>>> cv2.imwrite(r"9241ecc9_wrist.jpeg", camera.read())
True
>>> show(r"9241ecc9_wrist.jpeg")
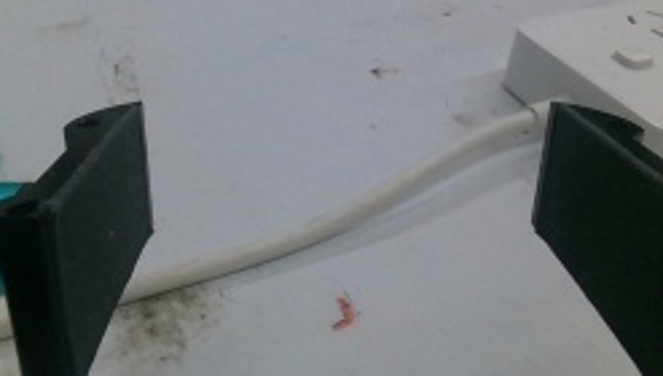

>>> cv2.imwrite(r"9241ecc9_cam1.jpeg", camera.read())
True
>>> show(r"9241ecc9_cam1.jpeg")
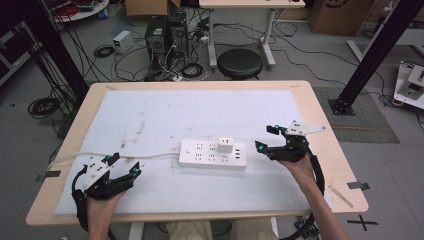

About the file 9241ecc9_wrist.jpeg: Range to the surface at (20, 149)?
Its depth is about 234 mm.
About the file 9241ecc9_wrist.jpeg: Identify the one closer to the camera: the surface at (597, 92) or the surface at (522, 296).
The surface at (522, 296) is in front.
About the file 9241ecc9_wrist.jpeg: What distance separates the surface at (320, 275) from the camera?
Roughly 192 mm.
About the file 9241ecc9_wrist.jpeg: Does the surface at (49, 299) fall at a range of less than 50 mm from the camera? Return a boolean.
false
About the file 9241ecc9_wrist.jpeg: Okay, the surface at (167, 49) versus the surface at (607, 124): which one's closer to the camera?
The surface at (607, 124), by the look of it.
